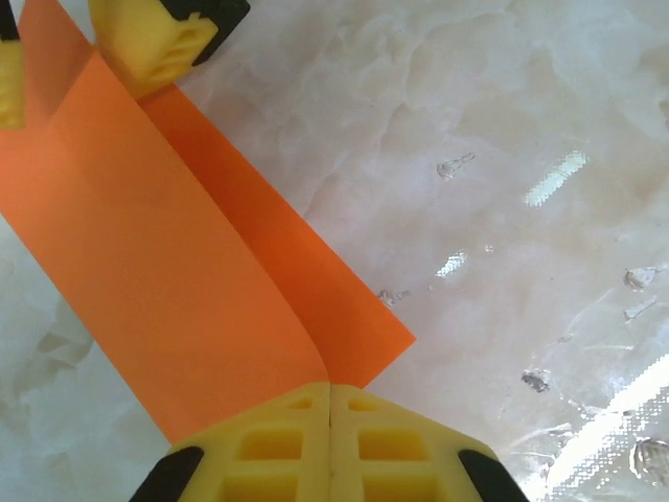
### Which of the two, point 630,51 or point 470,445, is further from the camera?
Point 630,51.

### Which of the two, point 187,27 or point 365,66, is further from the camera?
Point 365,66.

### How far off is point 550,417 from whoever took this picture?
13.4 cm.

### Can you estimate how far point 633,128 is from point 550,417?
10.3 cm.

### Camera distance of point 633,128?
14.0 cm.

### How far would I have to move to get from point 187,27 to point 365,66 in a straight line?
6.8 cm.

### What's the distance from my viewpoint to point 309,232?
15.7 cm.

